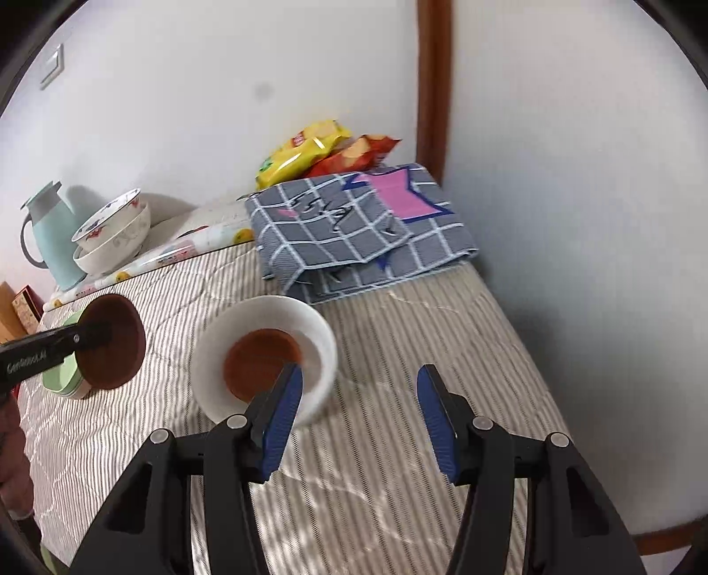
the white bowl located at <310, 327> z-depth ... 224 mm
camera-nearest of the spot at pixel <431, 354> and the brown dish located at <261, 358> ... the brown dish located at <261, 358>
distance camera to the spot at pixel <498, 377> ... 239 mm
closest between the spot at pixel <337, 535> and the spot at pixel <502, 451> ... the spot at pixel <502, 451>
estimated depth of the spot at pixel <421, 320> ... 288 mm
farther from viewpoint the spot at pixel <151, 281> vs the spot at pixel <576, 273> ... the spot at pixel <151, 281>
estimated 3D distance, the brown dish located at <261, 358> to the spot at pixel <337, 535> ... 163 mm
